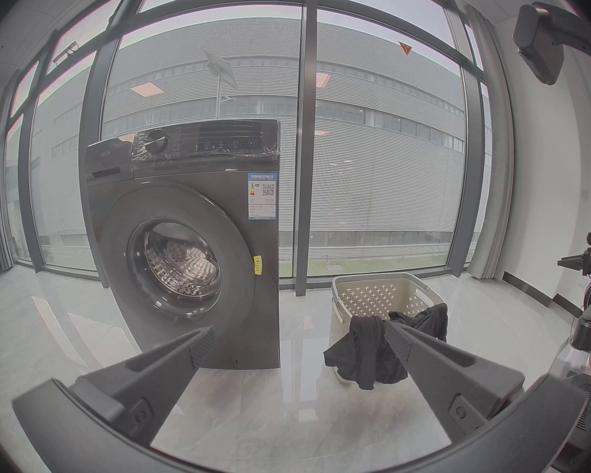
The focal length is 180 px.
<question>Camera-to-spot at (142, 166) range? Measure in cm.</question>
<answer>33.5 cm</answer>
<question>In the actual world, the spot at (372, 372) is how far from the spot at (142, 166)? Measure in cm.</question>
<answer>80.9 cm</answer>
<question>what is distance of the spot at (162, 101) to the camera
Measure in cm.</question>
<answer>78.0 cm</answer>
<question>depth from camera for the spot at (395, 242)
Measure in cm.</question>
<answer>125.4 cm</answer>
